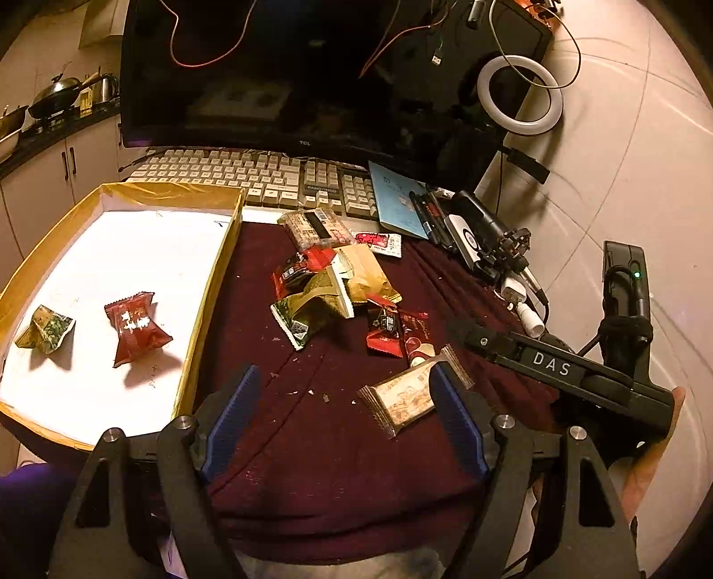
The 3D distance between the point at 168,379 and the point at 404,174 comes to four hundred ninety-seven millimetres.
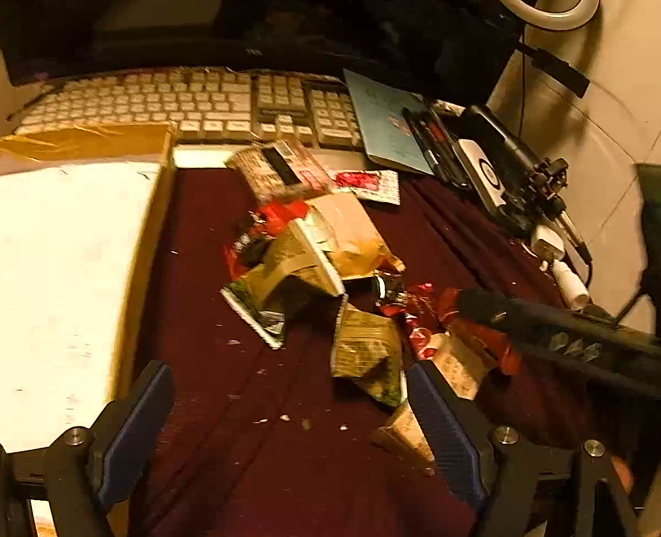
The 3D distance between the point at 584,222 and the point at 122,118 comes to five hundred thirty-three millimetres.
